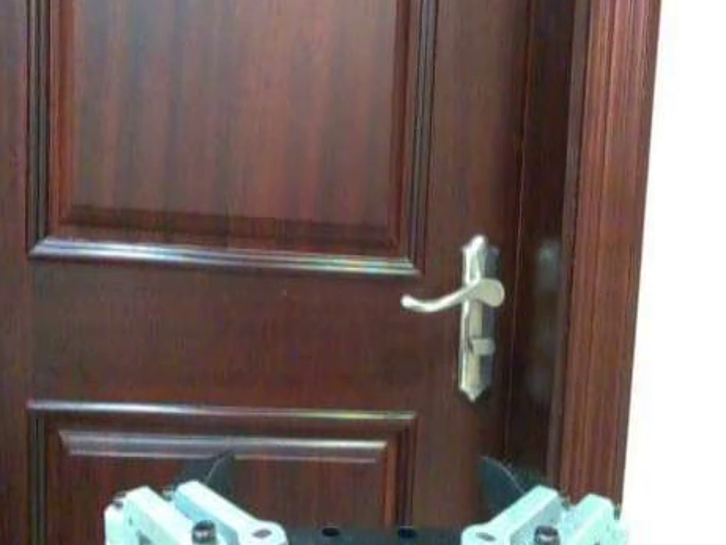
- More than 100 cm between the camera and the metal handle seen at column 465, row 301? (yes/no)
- No.
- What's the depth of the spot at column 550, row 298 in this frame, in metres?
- About 0.58 m.
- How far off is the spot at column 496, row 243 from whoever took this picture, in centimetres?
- 66 cm or so.
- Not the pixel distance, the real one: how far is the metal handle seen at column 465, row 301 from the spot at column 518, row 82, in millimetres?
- roughly 215 mm
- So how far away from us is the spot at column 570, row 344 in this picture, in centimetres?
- Depth: 56 cm.
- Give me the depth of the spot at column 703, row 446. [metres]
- Around 0.61 m.
